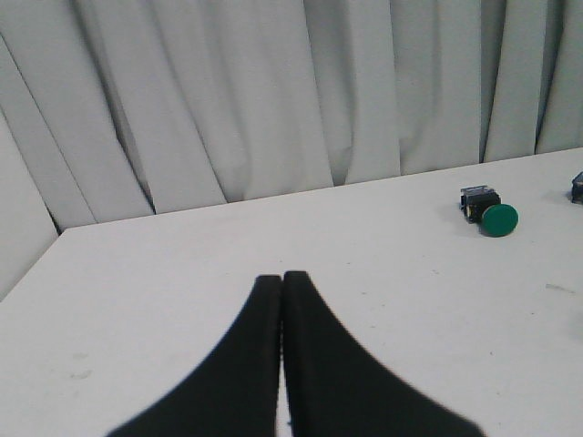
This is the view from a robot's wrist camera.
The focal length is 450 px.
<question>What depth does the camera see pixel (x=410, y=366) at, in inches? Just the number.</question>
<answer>15</answer>
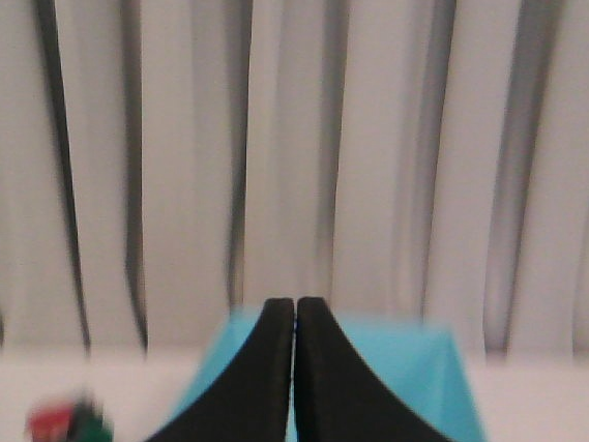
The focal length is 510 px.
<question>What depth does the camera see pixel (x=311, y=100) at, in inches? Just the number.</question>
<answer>24</answer>
